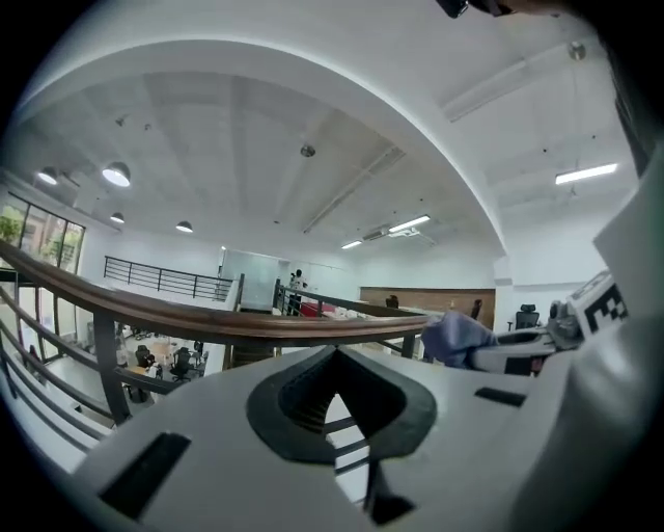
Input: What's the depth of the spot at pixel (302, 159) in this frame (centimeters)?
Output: 292.1 centimeters
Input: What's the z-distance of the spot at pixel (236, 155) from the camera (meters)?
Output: 2.703 meters
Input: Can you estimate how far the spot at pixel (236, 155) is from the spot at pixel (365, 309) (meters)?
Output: 4.019 meters
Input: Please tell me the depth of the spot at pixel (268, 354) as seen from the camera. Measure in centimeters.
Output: 423.1 centimeters
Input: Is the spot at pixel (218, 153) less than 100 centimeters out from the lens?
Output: no
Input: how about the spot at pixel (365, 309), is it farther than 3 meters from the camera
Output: no
